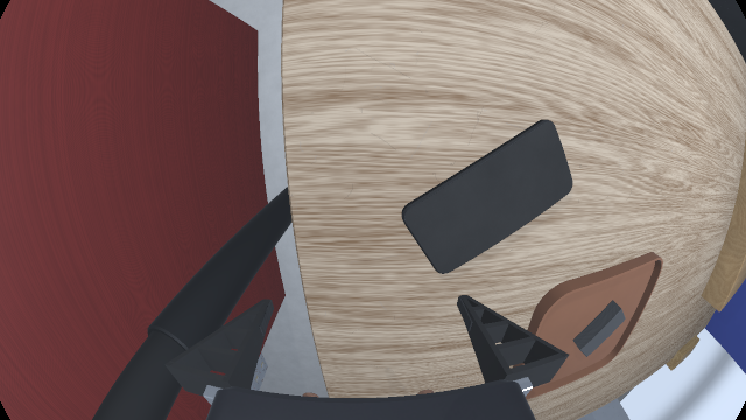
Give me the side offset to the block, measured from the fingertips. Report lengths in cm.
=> 30.5 cm right
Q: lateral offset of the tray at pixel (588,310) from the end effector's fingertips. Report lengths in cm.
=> 28.1 cm right
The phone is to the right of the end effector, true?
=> yes
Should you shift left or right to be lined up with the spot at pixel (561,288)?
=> right
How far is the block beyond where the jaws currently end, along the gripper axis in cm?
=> 4.3 cm
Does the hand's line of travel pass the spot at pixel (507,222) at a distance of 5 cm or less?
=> no
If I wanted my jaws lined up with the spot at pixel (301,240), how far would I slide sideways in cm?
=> 5.0 cm left
